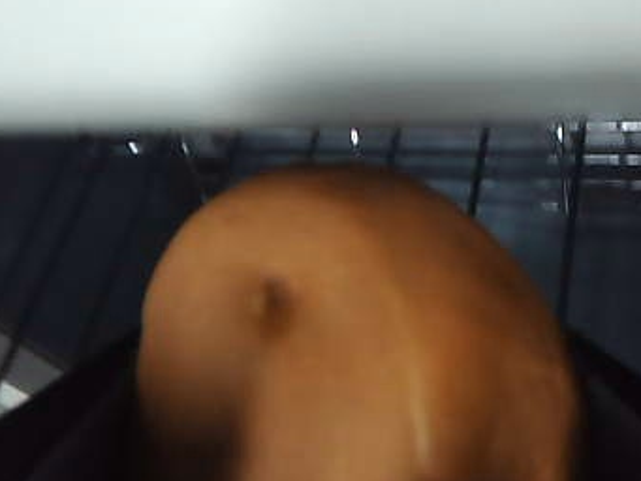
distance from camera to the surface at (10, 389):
9 inches
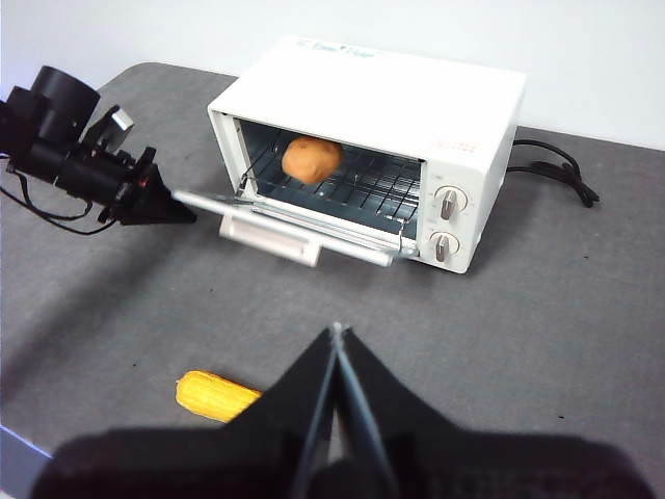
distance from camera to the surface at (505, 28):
30 inches
